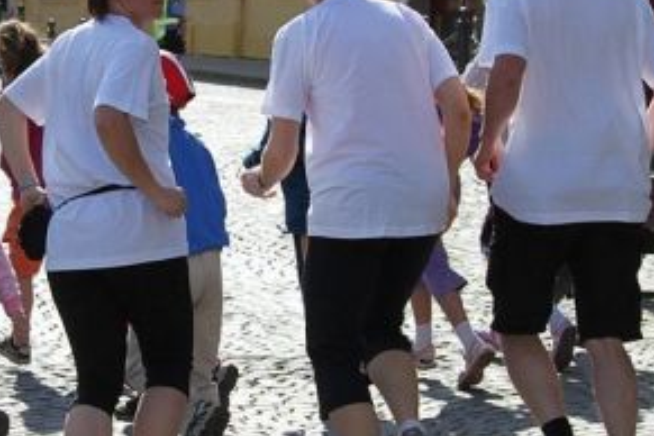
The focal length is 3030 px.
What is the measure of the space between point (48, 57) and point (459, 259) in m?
8.53

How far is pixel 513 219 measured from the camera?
8614mm

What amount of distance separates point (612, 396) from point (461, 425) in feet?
6.51

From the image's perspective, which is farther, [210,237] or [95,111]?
[210,237]

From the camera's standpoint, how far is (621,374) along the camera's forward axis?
28.2 ft

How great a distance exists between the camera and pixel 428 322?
40.0 ft

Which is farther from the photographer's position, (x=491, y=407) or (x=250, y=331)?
(x=250, y=331)

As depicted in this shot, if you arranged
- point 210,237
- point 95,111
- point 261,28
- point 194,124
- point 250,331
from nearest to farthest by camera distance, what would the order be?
point 95,111, point 210,237, point 250,331, point 194,124, point 261,28

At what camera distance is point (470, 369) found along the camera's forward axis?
11481 millimetres

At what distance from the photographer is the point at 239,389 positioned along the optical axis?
1148cm

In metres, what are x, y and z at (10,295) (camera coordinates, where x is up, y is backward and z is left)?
(-0.24, -9.48, 0.99)

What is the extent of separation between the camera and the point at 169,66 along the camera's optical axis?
992 cm

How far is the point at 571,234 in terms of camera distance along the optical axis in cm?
858

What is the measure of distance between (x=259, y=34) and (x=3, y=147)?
39.9 meters

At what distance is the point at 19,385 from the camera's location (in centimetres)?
1170

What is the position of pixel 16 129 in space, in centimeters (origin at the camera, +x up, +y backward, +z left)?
(25, -859, 88)

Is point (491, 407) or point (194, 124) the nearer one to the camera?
point (491, 407)

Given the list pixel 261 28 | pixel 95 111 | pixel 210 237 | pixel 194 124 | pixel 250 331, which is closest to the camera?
pixel 95 111

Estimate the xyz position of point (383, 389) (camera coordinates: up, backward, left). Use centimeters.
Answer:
(-49, -868, -16)

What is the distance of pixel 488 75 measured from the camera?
337 inches

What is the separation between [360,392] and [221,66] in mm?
37601

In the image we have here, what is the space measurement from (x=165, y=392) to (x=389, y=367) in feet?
2.43

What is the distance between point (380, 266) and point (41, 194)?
100 centimetres
